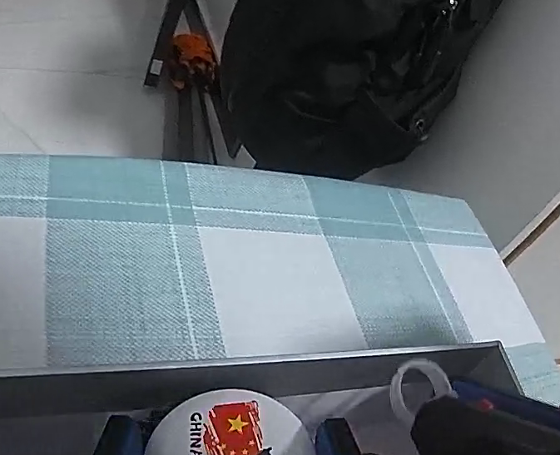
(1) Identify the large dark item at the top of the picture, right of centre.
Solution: It is a black bag, probably a backpack.
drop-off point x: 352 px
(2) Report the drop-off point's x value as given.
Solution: The drop-off point's x value is 352 px.
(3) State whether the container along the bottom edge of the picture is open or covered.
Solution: It is open at the top.
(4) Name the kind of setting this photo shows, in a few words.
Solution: Indoors, at a covered table.
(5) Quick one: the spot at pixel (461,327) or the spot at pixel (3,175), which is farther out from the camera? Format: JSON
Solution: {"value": "spot at pixel (461,327)"}
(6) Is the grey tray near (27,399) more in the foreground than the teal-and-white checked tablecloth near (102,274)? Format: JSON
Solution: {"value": true}
